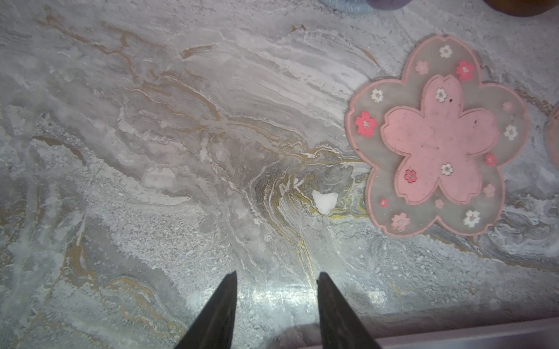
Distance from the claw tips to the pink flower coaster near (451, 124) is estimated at 181 millimeters.
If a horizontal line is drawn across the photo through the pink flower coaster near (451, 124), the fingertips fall below it.
